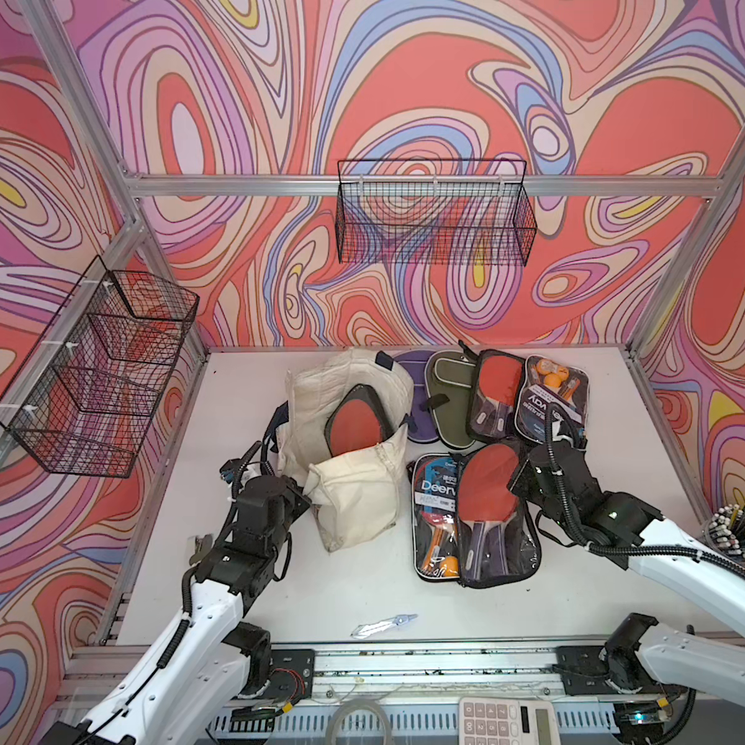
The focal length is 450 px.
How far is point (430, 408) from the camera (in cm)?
105.6
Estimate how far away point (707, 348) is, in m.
0.99
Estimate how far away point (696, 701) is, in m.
0.72
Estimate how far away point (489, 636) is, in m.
0.80
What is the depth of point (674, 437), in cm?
110.5
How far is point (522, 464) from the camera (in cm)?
71.3
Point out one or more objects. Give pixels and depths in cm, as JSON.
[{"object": "olive ping pong paddle case", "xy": [451, 380], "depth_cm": 110.3}, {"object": "cream canvas tote bag", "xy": [353, 495], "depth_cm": 81.6}, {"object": "clear red ping pong case", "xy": [497, 389], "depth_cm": 108.5}, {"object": "purple ping pong paddle case", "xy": [426, 431], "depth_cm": 104.3}, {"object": "clear red paddle case", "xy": [359, 421], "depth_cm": 99.3}, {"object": "aluminium rail front", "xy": [544, 664], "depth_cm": 76.9}]
